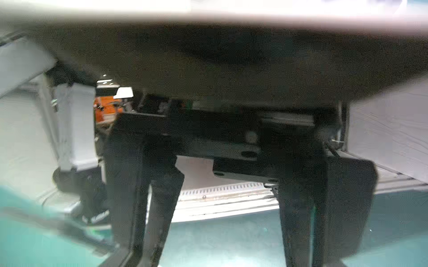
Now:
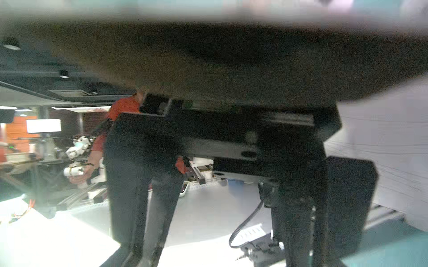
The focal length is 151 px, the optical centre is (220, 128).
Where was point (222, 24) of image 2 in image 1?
moved
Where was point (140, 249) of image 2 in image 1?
on the gripper
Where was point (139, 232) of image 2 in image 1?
on the gripper
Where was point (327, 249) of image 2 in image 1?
on the gripper
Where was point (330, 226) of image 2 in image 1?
on the gripper
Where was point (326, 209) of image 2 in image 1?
on the gripper
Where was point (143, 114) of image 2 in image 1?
on the gripper
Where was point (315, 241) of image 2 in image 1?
on the gripper
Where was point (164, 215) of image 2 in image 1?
on the gripper
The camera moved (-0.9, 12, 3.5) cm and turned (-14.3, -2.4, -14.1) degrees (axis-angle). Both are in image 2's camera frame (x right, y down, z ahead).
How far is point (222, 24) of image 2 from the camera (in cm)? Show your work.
In image 1: it moved, so can't triangulate
Estimated depth ~ 3.9 cm
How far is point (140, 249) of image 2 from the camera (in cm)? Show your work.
In image 1: it moves with the camera, so can't triangulate
Estimated depth ~ 7.0 cm
